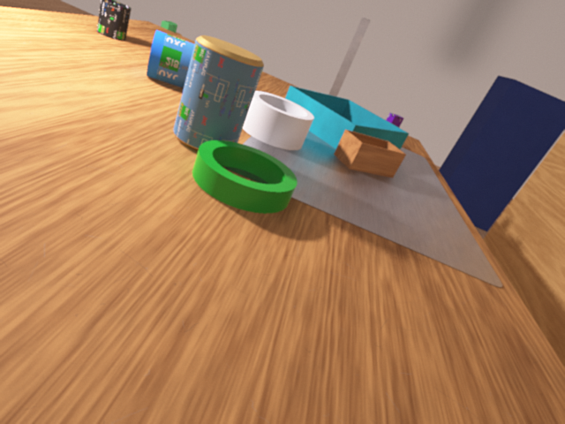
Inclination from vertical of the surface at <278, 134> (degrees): 0
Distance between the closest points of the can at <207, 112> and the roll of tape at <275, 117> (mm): 66
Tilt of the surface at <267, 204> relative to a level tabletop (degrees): 90
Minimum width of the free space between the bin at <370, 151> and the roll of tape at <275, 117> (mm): 60
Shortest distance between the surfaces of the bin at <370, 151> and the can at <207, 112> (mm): 195
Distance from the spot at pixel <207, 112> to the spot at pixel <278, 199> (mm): 124
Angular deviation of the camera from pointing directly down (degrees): 64
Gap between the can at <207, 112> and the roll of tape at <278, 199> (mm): 7
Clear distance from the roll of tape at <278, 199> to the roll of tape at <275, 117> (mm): 107
